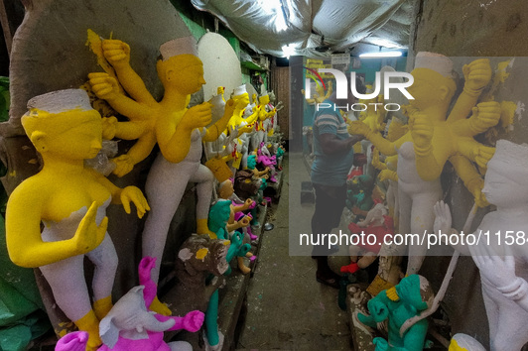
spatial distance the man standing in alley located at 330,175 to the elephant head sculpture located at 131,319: 184cm
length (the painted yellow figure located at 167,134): 105cm
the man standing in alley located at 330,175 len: 169cm
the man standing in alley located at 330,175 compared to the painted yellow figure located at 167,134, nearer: the painted yellow figure
